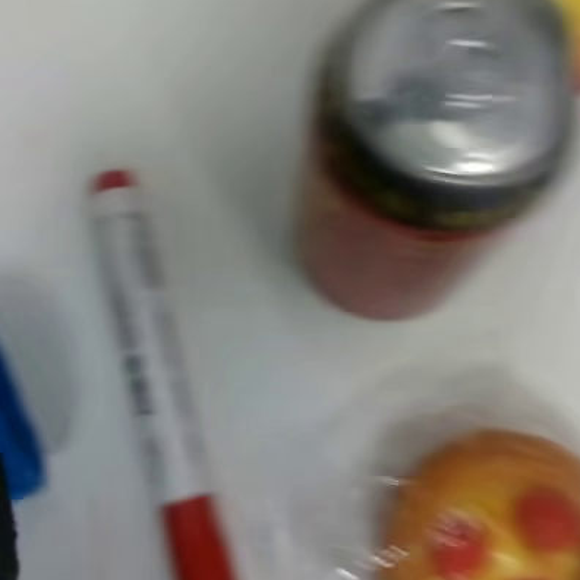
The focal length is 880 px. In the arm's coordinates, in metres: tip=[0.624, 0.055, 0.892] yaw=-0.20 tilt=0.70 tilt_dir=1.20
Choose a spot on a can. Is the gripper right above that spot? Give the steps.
Can: pixel (432, 126)
Spot straight below the gripper: (292, 543)
Error right in the picture ~ 0.019 m
Error up in the picture ~ 0.081 m
Picture right, in the arm's axes = (cos(yaw), sin(yaw)) = (cos(-0.20), sin(-0.20)) = (0.980, -0.199)
Picture up, in the arm's axes = (-sin(yaw), cos(yaw)) = (0.199, 0.980)
Move = error right * picture right + error up * picture up = 0.019 * (0.980, -0.199) + 0.081 * (0.199, 0.980) = (0.035, 0.076) m
Goal = tip + move = (0.624, 0.055) + (0.035, 0.076) = (0.659, 0.131) m
Distance to move = sqrt(0.035**2 + 0.076**2) = 0.084 m
Lined up (within 0.02 m)? 0.084 >= 0.02, so no
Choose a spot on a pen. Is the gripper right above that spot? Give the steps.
Pen: pixel (154, 391)
Spot straight below the gripper: (292, 543)
Error right in the picture ~ -0.042 m
Error up in the picture ~ 0.043 m
Picture right, in the arm's axes = (cos(yaw), sin(yaw)) = (cos(-0.20), sin(-0.20)) = (0.980, -0.199)
Picture up, in the arm's axes = (-sin(yaw), cos(yaw)) = (0.199, 0.980)
Move = error right * picture right + error up * picture up = -0.042 * (0.980, -0.199) + 0.043 * (0.199, 0.980) = (-0.033, 0.050) m
Goal = tip + move = (0.624, 0.055) + (-0.033, 0.050) = (0.591, 0.105) m
Distance to move = sqrt((-0.033)**2 + 0.050**2) = 0.060 m
Lined up (within 0.02 m)? 0.060 >= 0.02, so no
